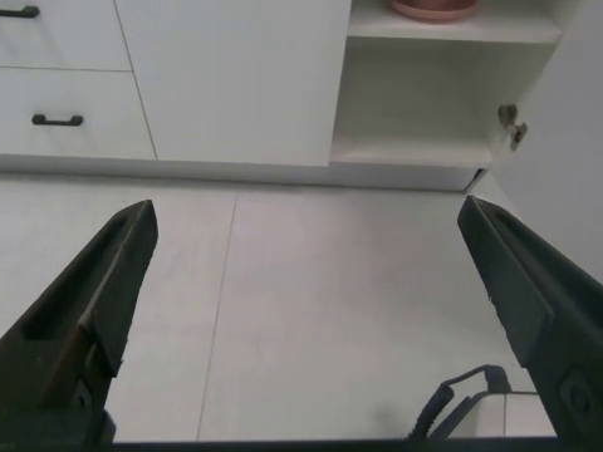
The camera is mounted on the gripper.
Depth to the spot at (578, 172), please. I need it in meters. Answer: Around 0.702 m.
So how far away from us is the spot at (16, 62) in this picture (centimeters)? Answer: 73.4 cm from the camera.
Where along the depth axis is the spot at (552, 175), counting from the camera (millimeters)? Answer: Close to 760 mm.
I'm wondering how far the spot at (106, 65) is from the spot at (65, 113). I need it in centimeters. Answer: Straight line: 15.7 cm.
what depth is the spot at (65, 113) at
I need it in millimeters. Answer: Somewhere near 818 mm.
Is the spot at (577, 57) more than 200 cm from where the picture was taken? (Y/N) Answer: N
